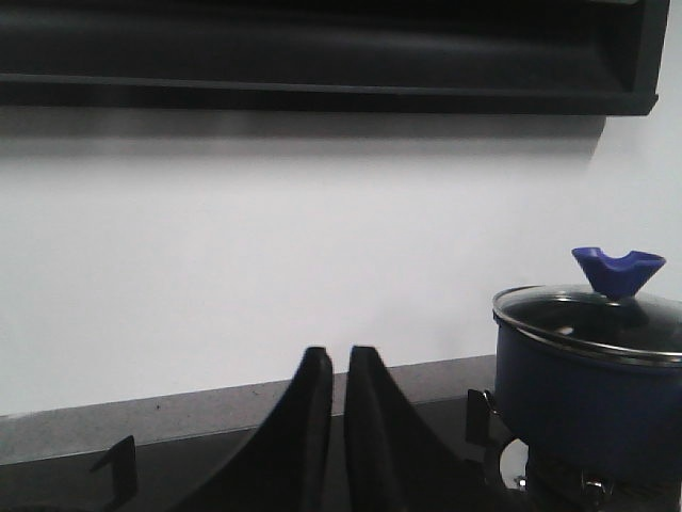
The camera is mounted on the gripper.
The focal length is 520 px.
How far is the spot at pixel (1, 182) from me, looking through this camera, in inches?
19.8
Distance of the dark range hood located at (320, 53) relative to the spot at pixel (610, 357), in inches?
14.7
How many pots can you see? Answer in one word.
One
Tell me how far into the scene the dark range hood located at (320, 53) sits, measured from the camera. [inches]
20.6
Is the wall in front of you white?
Yes, the wall is white.
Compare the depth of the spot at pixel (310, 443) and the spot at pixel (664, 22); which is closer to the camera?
spot at pixel (310, 443)
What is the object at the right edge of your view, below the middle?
A dark blue lidded pot
